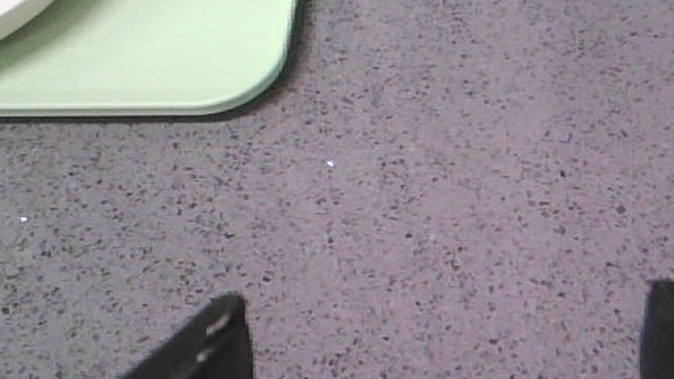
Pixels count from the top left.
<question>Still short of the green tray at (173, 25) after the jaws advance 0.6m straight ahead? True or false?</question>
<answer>False</answer>
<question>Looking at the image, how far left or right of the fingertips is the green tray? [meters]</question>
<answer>left by 0.132</answer>
